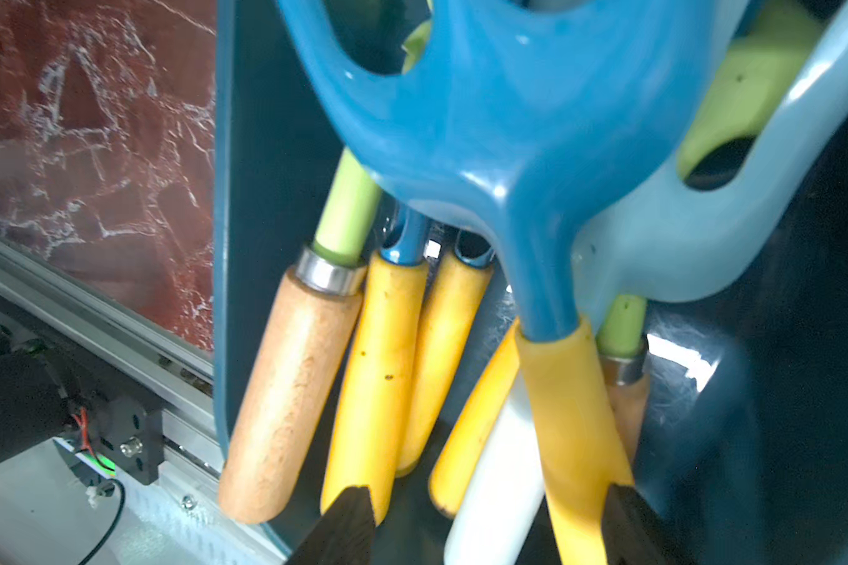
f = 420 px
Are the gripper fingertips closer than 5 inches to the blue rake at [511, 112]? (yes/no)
Yes
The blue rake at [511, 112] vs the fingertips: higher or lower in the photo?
Higher
